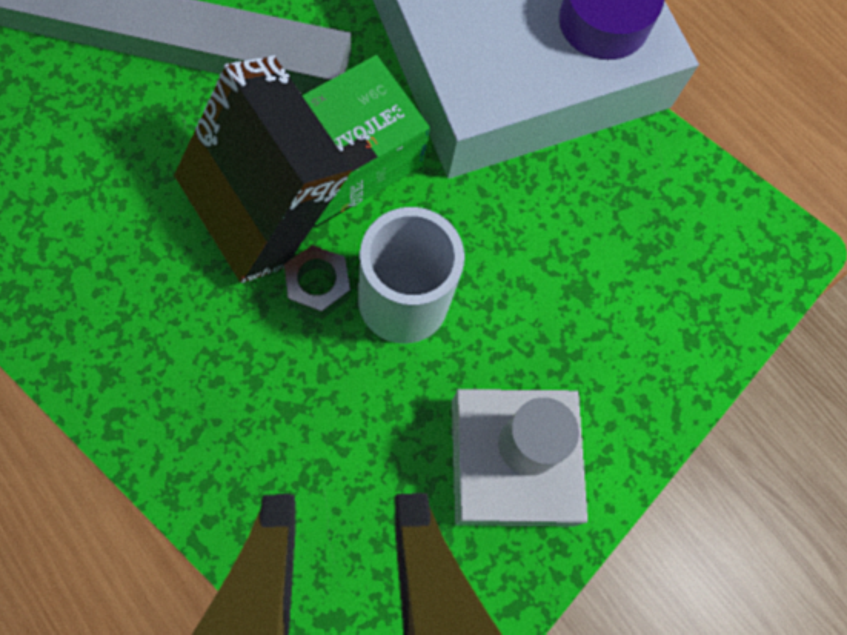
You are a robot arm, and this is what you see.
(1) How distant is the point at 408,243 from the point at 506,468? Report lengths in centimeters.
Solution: 12.1 centimeters
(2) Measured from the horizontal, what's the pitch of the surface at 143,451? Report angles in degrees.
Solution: 0 deg
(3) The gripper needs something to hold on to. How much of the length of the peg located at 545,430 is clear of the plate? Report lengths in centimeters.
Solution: 4.1 centimeters
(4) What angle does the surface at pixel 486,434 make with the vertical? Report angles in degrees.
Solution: 90 deg
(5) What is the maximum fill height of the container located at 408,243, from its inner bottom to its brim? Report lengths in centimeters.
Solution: 6.6 centimeters
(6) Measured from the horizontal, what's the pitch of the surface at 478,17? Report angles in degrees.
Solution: 0 deg
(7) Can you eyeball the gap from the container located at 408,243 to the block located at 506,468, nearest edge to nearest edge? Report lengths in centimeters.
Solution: 3.5 centimeters
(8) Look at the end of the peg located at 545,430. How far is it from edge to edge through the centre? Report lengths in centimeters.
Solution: 3.0 centimeters
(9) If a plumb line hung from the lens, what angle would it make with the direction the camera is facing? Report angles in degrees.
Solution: 17 deg
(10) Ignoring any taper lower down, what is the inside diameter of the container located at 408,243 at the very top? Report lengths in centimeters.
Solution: 4.0 centimeters
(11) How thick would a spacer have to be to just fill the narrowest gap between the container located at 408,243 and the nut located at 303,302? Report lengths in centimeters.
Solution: 0.5 centimeters
